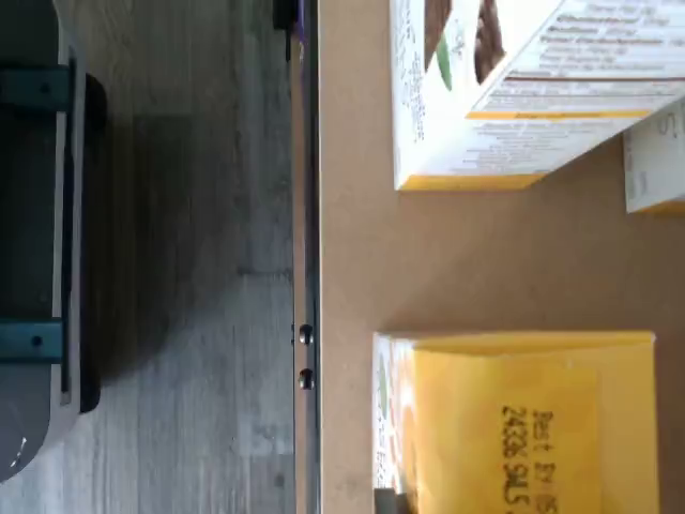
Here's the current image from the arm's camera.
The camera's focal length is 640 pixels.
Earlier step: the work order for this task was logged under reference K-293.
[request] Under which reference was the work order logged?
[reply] Reference K-293
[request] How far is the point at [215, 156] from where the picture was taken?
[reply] 0.976 metres
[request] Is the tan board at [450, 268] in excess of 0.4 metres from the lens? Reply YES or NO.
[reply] NO
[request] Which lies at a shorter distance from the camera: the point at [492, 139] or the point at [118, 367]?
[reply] the point at [492, 139]
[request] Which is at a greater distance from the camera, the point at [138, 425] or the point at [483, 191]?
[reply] the point at [138, 425]
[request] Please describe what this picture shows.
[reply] The picture shows several white and yellow cartons on a tan surface, with a grey wood-look floor and a dark grey object with teal parts to the left.
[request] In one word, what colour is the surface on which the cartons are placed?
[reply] Tan
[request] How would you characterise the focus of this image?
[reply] The image is somewhat soft, and the small print on the cartons is difficult to read.
